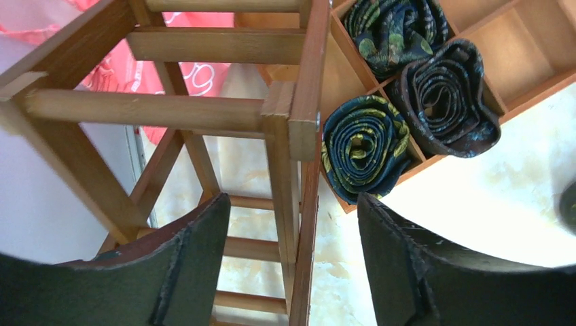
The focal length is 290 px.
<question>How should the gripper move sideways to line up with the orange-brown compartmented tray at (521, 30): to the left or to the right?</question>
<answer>right</answer>
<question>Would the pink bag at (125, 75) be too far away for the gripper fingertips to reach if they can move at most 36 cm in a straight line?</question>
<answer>no</answer>
